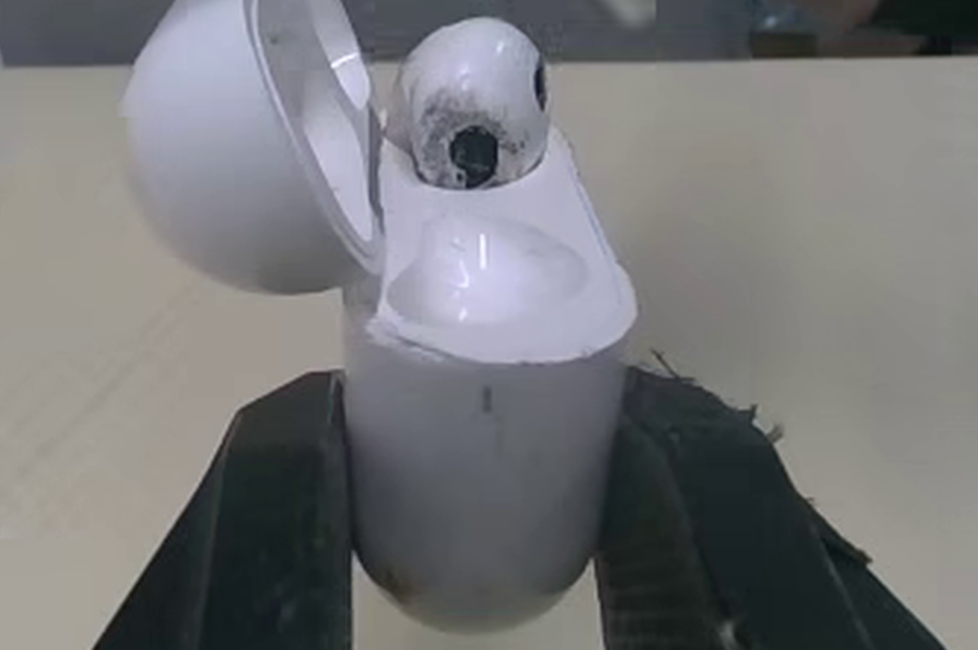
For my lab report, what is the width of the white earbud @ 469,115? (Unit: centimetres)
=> It measures about 1.1 centimetres.
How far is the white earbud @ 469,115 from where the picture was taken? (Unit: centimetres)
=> Roughly 8.6 centimetres.
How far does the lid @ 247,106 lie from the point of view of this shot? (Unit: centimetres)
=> Roughly 7.4 centimetres from the viewpoint.
